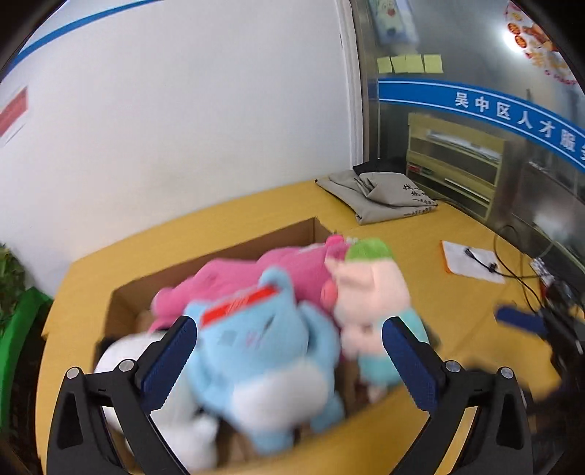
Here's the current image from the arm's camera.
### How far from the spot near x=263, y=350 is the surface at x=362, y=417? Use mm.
177

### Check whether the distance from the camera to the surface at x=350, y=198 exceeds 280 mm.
Yes.

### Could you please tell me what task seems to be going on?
Picking up or packing soft toys

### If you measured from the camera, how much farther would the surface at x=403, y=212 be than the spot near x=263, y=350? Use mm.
410

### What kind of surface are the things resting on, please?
A yellow-tan tabletop

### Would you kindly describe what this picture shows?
A black two-fingered gripper reaches towards a brown box filled with pink, blue, white and pale green plush toys, with a folded grey item and a dark cable nearby.

